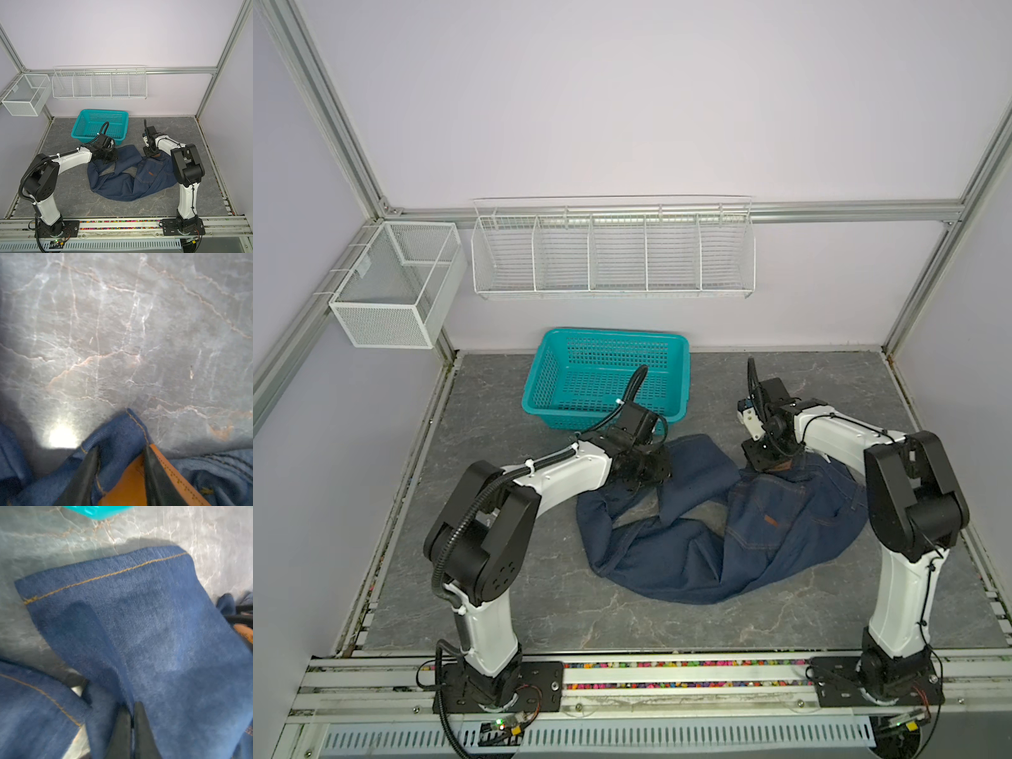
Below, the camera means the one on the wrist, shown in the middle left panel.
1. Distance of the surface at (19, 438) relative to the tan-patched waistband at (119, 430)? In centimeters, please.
about 6.6 centimeters
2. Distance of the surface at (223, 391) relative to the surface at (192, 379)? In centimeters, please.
about 2.4 centimeters
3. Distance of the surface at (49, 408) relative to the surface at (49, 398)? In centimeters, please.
about 0.7 centimeters
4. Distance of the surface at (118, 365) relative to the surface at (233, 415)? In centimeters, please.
about 8.7 centimeters
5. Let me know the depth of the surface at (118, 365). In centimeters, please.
about 8.9 centimeters
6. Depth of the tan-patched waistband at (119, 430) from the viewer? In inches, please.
about 3.5 inches
